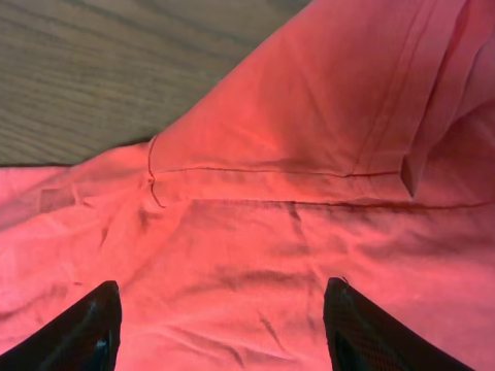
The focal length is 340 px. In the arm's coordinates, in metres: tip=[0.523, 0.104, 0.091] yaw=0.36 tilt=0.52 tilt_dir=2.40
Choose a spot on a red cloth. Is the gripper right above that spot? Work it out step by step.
Red cloth: at (354, 165)
Where the gripper would land: (262, 253)
Gap right in the image ≈ 0.046 m
Gap up in the image ≈ 0.046 m
Image right, in the arm's axes = (cos(yaw), sin(yaw)) = (cos(0.36), sin(0.36)) = (0.936, 0.352)
Image up, in the arm's axes = (-sin(yaw), cos(yaw)) = (-0.352, 0.936)
Move = gap right × image right + gap up × image up = 0.046 × (0.936, 0.352) + 0.046 × (-0.352, 0.936) = (0.027, 0.059) m
Goal = tip + move = (0.523, 0.104) + (0.027, 0.059) = (0.550, 0.163) m
Distance to move = √(0.027² + 0.059²) = 0.065 m
Lined up (within 0.02 m)? 0.065 ≥ 0.02, so no
